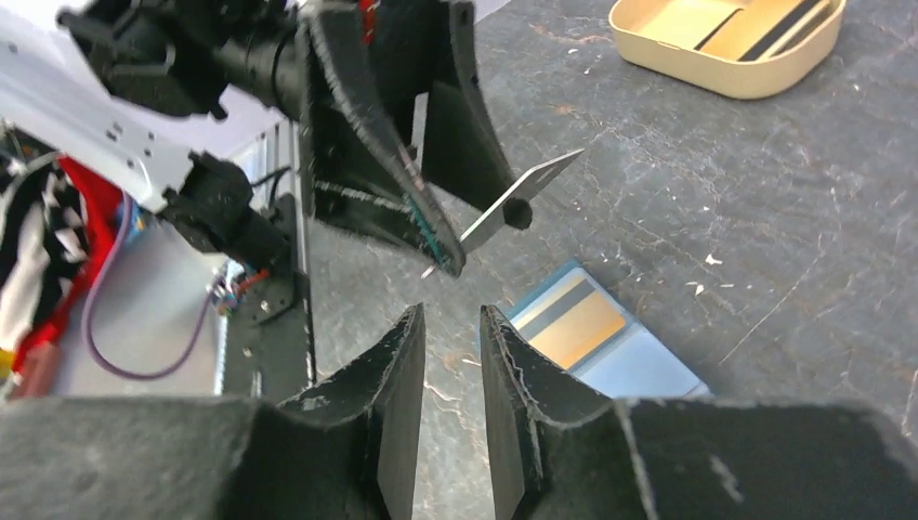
Camera-to-tan tray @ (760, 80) range? Say it as you would aloud.
Answer:
fourteen inches
Would a move to the left bring the gripper in line with the tan tray? Answer yes or no.
Answer:
no
